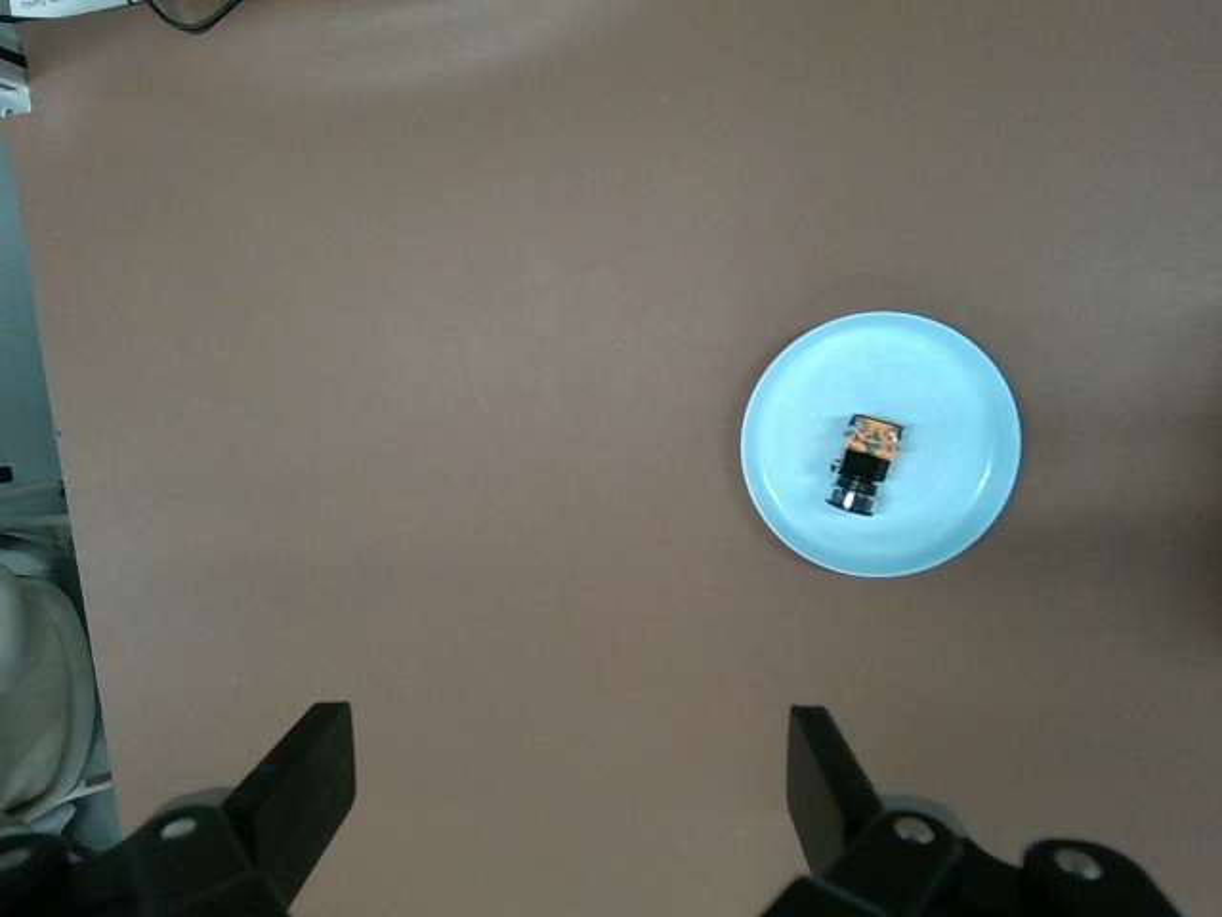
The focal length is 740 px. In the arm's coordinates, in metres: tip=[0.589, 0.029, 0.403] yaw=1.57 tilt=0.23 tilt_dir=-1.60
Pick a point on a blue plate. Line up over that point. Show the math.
Blue plate: at (898, 367)
Going straight down, the gripper lands at: (727, 503)
Offset right in the image ~ 0.120 m
Offset up in the image ~ 0.098 m
Image right, in the arm's axes = (cos(yaw), sin(yaw)) = (cos(1.57), sin(1.57)) = (0.001, 1.000)
Image up, in the arm's axes = (-sin(yaw), cos(yaw)) = (-1.000, 0.001)
Move = offset right * image right + offset up * image up = 0.120 * (0.001, 1.000) + 0.098 * (-1.000, 0.001) = (-0.098, 0.120) m
New position = tip + move = (0.589, 0.029) + (-0.098, 0.120) = (0.491, 0.149) m
Distance to move = sqrt((-0.098)**2 + 0.120**2) = 0.155 m
Lined up already (within 0.02 m)? 0.155 >= 0.02, so no
